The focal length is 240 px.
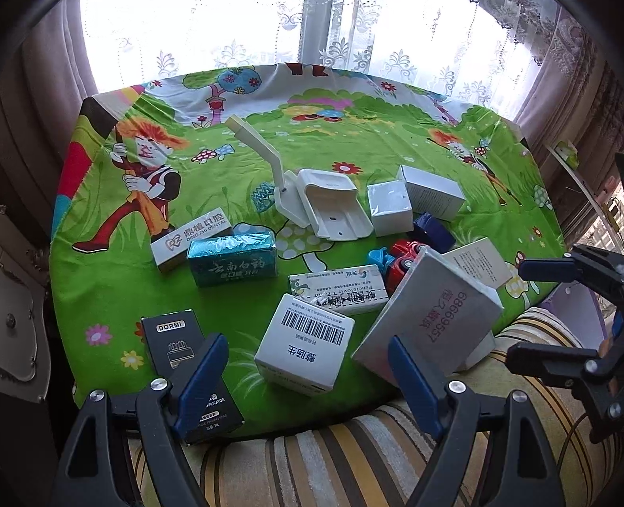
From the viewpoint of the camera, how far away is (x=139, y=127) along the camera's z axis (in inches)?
10.04

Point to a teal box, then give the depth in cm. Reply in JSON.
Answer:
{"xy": [232, 263], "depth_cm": 17.7}

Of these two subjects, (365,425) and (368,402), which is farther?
(368,402)

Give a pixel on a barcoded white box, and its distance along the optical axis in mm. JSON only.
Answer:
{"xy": [305, 346], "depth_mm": 108}

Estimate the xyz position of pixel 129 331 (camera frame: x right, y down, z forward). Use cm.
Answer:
(-13.8, 5.7, 14.0)

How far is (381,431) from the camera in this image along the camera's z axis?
0.118m

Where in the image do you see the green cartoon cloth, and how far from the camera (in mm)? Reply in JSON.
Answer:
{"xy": [390, 126], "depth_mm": 431}

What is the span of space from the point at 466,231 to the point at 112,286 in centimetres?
39.3

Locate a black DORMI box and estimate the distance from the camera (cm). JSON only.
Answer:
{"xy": [181, 348], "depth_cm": 12.4}

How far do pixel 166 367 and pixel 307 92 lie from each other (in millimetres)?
572

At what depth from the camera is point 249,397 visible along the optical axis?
5.80 inches

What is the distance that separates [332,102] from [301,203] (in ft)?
1.234

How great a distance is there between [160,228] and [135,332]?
0.397ft

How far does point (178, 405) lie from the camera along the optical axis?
58 millimetres

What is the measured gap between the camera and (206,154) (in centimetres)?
30.5

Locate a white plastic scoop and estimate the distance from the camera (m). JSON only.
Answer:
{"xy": [327, 201], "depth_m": 0.245}

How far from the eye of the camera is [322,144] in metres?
0.345

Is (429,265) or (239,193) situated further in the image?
(239,193)

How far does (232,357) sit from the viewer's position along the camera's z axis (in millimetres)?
164

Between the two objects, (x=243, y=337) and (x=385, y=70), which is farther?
(x=385, y=70)

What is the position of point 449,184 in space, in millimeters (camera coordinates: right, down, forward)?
(168, -87, 257)

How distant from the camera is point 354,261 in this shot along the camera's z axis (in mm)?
224

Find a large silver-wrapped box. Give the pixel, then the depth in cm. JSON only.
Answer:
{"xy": [434, 312], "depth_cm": 13.0}
